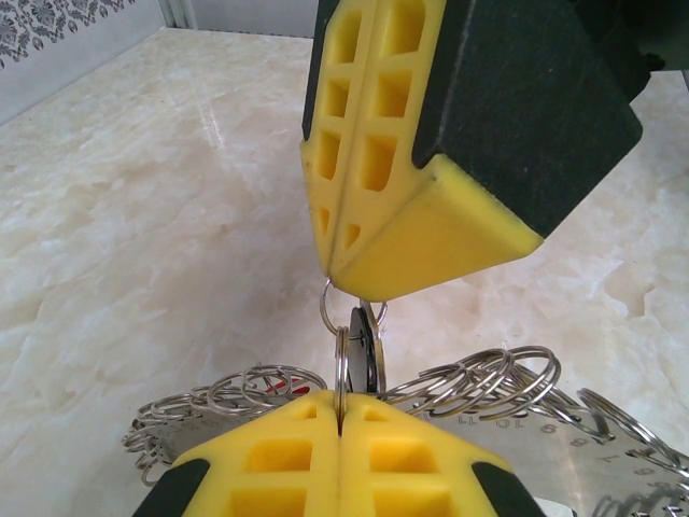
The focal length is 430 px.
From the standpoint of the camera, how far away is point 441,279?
0.289 feet

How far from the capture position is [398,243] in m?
0.078

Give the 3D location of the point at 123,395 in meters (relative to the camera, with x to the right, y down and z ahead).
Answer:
(-0.124, 0.077, 0.243)

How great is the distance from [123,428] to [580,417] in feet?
0.728

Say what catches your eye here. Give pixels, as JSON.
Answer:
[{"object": "keyring", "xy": [474, 378]}, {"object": "dark-tagged key", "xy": [364, 349]}]

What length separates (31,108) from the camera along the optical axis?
503mm

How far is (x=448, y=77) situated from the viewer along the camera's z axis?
61mm

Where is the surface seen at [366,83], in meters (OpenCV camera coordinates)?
(0.006, -0.034, 0.080)

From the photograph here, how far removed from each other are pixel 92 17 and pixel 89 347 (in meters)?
0.549

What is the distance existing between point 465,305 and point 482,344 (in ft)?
0.094

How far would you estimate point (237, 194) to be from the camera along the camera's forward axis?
364 millimetres

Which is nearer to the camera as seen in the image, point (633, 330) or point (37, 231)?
point (633, 330)

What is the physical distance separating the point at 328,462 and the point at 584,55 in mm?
78

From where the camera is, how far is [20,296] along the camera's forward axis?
0.300 m

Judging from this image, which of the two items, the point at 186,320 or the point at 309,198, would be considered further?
the point at 186,320

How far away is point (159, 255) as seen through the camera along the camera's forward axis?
12.54 inches

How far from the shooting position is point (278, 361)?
9.91 inches

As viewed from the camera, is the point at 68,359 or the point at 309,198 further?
the point at 68,359
